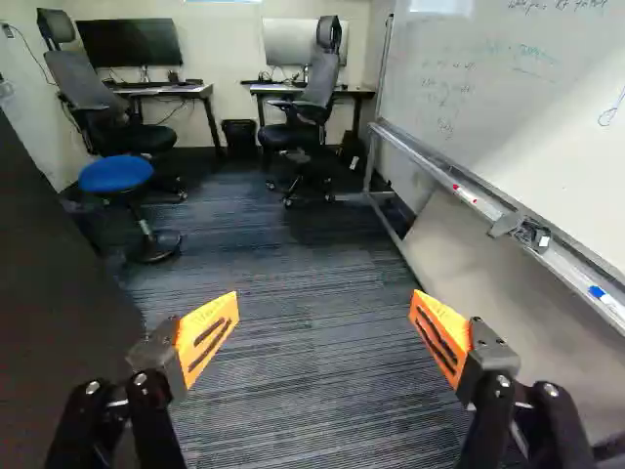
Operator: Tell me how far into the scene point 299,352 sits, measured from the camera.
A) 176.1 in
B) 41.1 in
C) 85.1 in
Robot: B) 41.1 in
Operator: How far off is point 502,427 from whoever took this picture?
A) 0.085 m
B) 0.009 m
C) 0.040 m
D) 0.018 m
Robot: A) 0.085 m
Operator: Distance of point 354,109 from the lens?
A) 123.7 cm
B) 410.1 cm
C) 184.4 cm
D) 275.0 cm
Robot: D) 275.0 cm
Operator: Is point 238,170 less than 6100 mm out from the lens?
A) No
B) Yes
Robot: B) Yes
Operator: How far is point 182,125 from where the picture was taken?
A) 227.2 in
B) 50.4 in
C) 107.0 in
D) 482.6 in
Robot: C) 107.0 in
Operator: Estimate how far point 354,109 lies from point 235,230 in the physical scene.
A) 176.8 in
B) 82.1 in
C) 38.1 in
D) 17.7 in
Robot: B) 82.1 in
